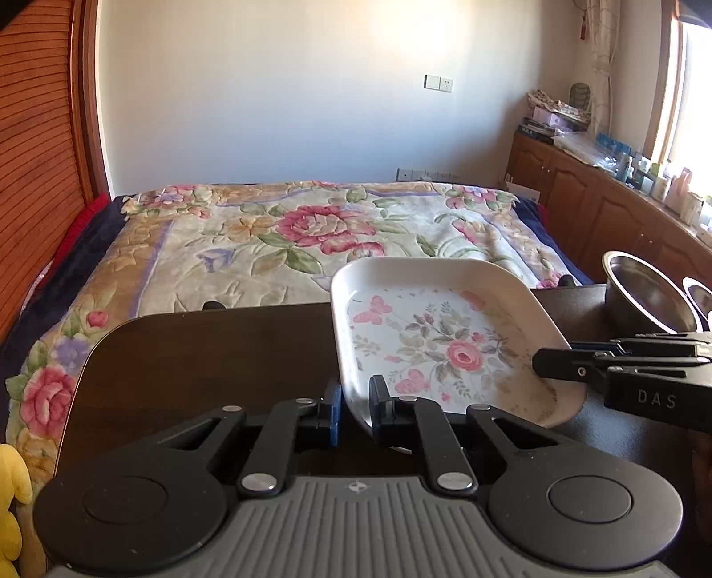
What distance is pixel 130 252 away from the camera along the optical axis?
0.64 metres

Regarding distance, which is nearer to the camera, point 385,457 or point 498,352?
point 385,457

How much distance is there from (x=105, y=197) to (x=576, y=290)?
111.4 centimetres

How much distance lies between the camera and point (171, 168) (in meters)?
1.53

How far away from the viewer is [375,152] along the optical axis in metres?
1.74

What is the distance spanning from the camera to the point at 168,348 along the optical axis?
0.18 meters

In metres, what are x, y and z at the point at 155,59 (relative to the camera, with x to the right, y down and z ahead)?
(-1.064, -1.299, 1.098)

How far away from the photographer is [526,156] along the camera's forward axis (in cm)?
168.6

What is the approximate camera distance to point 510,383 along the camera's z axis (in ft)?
0.58

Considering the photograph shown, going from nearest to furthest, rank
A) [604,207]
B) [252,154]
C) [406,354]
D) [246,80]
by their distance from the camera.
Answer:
[406,354], [604,207], [246,80], [252,154]

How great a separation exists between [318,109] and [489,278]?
167.7cm

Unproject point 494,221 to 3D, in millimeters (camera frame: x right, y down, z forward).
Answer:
(456, -294, 1027)

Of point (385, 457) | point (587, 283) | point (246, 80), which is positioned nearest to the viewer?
point (385, 457)

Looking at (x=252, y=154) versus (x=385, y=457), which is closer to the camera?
(x=385, y=457)

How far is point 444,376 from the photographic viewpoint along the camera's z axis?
0.586 ft

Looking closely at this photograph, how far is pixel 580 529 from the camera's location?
0.127 ft

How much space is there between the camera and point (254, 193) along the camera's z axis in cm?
101.9

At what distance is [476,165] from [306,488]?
2.18 metres

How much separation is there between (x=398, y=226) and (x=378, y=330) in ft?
2.52

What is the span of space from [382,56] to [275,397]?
1844 mm

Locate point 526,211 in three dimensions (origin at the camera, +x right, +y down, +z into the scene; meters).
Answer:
(0.632, -0.364, 1.097)

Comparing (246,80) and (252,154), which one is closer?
(246,80)

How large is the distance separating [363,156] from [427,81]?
588mm
